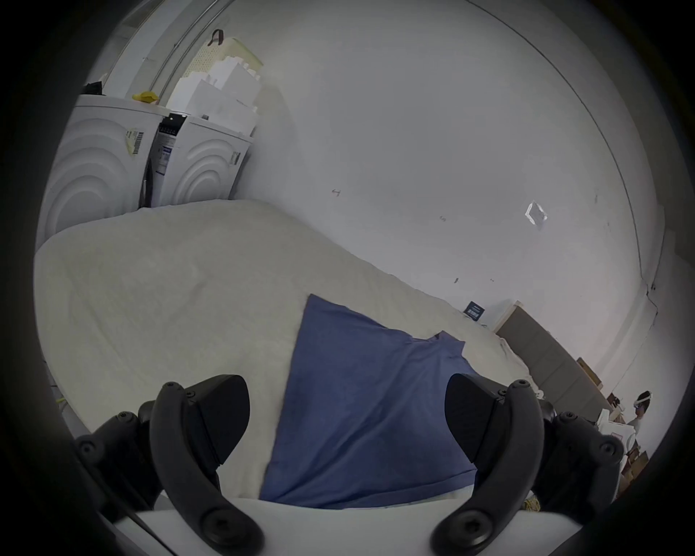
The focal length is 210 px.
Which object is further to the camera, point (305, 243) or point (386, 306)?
point (305, 243)

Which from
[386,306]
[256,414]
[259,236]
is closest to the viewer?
[256,414]

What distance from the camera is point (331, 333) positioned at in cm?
45.5

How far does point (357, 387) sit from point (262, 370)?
6.92 inches

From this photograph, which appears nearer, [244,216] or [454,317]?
[244,216]

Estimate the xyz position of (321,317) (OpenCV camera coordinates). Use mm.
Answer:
(-64, 94, 486)

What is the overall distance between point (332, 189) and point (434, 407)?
1.159 meters

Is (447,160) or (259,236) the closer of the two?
(259,236)

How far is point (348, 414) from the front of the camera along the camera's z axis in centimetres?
29.2

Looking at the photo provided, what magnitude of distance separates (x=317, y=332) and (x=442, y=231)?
1087 mm

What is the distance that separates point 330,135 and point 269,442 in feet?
4.404

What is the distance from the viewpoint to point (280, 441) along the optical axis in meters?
0.210

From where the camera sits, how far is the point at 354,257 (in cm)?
112.1

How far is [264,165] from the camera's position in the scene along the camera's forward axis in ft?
3.621

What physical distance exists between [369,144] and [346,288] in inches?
34.90

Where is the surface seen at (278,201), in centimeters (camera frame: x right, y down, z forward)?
(-43.6, -48.5, 118.5)

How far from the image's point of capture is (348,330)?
49.5cm

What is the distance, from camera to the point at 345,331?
1.589ft

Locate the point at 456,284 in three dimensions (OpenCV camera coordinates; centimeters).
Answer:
(75.9, 4.2, 131.4)

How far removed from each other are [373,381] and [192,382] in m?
0.328

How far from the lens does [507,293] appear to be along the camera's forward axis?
4.287ft

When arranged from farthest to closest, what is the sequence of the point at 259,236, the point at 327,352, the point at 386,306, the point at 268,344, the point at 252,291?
the point at 386,306, the point at 259,236, the point at 252,291, the point at 327,352, the point at 268,344

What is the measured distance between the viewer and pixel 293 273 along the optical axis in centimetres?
59.8
